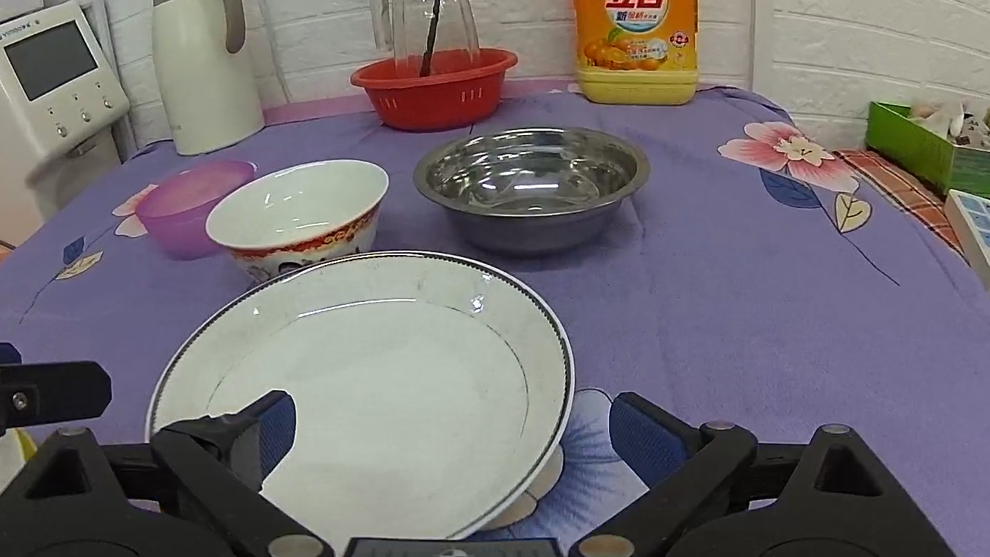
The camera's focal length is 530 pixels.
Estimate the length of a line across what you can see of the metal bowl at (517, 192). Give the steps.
True size ≈ 11.9 cm
Edges: (420, 191), (634, 191)
Apparent size = 634 - 420 = 214 px
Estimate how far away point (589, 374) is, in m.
0.225
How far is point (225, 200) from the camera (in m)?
0.313
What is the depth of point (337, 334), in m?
0.252
